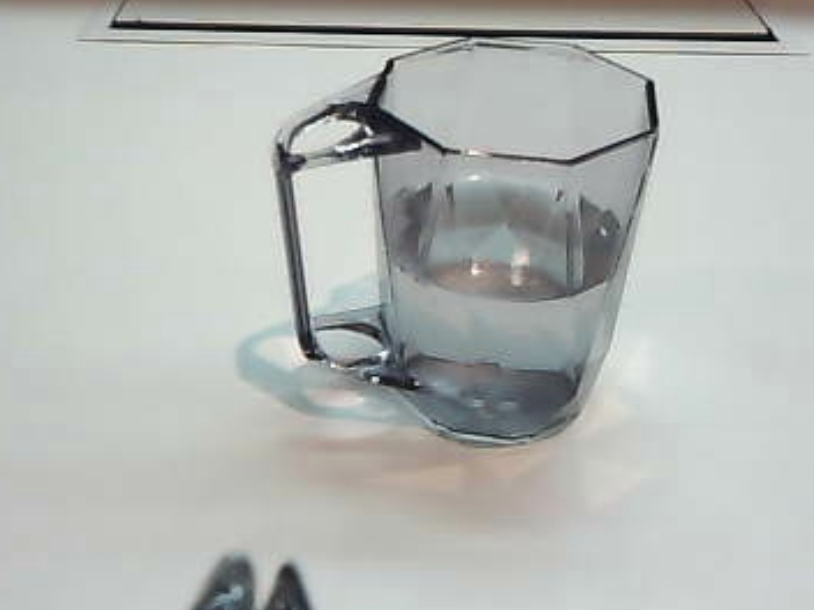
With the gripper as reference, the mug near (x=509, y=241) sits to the right.
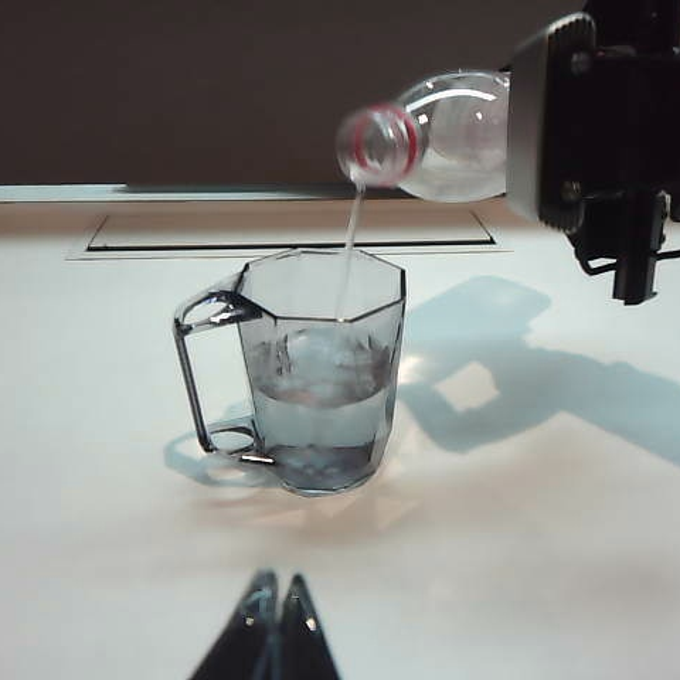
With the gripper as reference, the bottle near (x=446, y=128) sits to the right.
